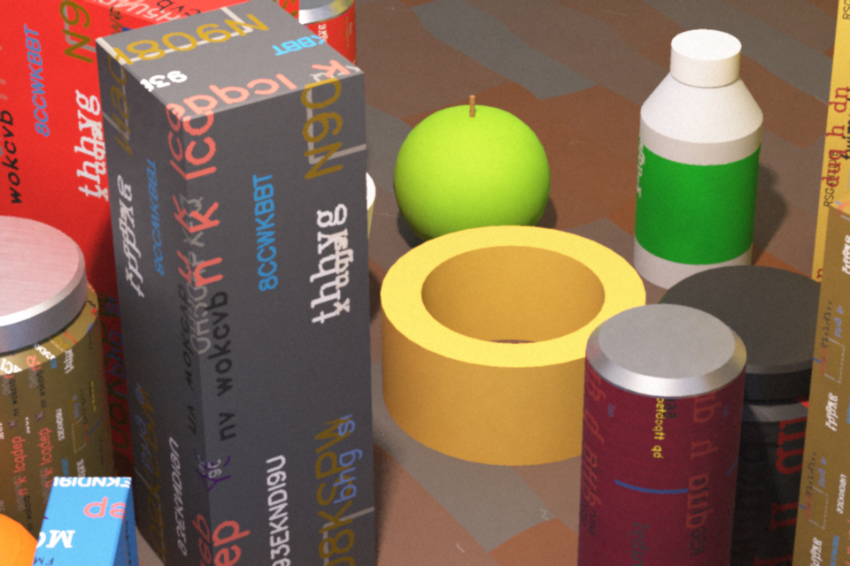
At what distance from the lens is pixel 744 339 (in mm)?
798

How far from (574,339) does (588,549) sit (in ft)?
0.469

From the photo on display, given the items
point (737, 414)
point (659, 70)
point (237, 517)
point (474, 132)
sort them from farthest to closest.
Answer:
point (659, 70) > point (474, 132) > point (237, 517) > point (737, 414)

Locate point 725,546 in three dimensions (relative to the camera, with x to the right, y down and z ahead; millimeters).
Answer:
(103, 90, 780)

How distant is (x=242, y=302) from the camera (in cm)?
76.5

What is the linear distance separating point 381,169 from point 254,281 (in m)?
0.368

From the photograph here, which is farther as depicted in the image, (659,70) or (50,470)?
(659,70)

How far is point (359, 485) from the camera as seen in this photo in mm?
833

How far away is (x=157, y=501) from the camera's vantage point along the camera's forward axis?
2.791 ft

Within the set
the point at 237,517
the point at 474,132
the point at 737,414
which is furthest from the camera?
the point at 474,132

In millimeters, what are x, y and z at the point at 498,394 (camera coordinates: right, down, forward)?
(29, 44, 899)

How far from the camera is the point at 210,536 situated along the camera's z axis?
2.651 ft

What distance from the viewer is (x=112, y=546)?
74.8 centimetres

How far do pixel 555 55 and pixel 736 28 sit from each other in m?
0.106

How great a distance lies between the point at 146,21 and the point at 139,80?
61mm

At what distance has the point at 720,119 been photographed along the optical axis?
986 mm

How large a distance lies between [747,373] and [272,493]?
0.174m

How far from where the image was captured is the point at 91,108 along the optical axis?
835 millimetres

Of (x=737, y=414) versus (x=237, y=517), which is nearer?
(x=737, y=414)

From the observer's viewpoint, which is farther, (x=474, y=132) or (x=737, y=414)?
(x=474, y=132)

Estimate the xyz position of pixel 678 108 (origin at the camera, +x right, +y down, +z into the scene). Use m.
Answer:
(0.110, -0.076, 0.989)

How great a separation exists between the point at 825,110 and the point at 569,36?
0.510 feet

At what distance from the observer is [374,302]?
1.021 metres
